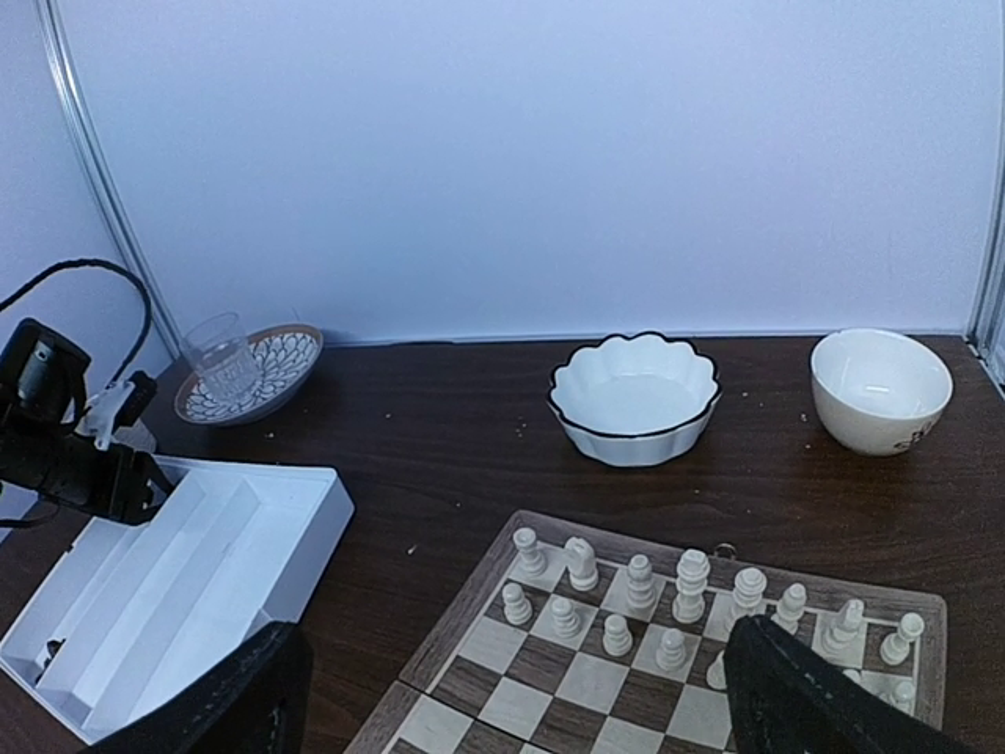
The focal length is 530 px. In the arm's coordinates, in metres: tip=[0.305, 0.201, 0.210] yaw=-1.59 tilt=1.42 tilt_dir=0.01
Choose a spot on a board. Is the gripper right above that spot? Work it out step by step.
Board: at (490, 687)
Where the gripper would land: below the picture
Gap right in the picture ≈ -0.051 m
Gap up in the picture ≈ 0.074 m
Picture right, in the arm's axes = (cos(yaw), sin(yaw)) = (cos(-1.59), sin(-1.59)) = (-0.019, -1.000)
Picture up, in the arm's axes = (-sin(yaw), cos(yaw)) = (1.000, -0.019)
Move = gap right · picture right + gap up · picture up = -0.051 · (-0.019, -1.000) + 0.074 · (1.000, -0.019) = (0.075, 0.050) m
Goal = tip + move = (0.305, 0.201) + (0.075, 0.050) = (0.380, 0.251) m
Length of the move = √(0.075² + 0.050²) = 0.090 m
Lined up (within 0.02 m)? 0.090 ≥ 0.02, so no
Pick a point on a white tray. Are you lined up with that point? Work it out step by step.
White tray: at (256, 534)
Where the gripper would land: below the picture
Gap right in the picture ≈ -0.263 m
Gap up in the picture ≈ 0.221 m
Picture right, in the arm's axes = (cos(yaw), sin(yaw)) = (cos(-1.59), sin(-1.59)) = (-0.019, -1.000)
Picture up, in the arm's axes = (-sin(yaw), cos(yaw)) = (1.000, -0.019)
Move = gap right · picture right + gap up · picture up = -0.263 · (-0.019, -1.000) + 0.221 · (1.000, -0.019) = (0.226, 0.259) m
Goal = tip + move = (0.305, 0.201) + (0.226, 0.259) = (0.531, 0.460) m
Length of the move = √(0.226² + 0.259²) = 0.344 m
Lined up (within 0.02 m)? 0.344 ≥ 0.02, so no
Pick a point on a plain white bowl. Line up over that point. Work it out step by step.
Plain white bowl: at (881, 385)
Where the gripper would land: below the picture
Gap right in the picture ≈ 0.277 m
Gap up in the picture ≈ 0.257 m
Picture right, in the arm's axes = (cos(yaw), sin(yaw)) = (cos(-1.59), sin(-1.59)) = (-0.019, -1.000)
Picture up, in the arm's axes = (-sin(yaw), cos(yaw)) = (1.000, -0.019)
Move = gap right · picture right + gap up · picture up = 0.277 · (-0.019, -1.000) + 0.257 · (1.000, -0.019) = (0.252, -0.282) m
Goal = tip + move = (0.305, 0.201) + (0.252, -0.282) = (0.557, -0.081) m
Length of the move = √(0.252² + (-0.282)²) = 0.378 m
Lined up before moving (within 0.02 m)? 0.378 ≥ 0.02, so no
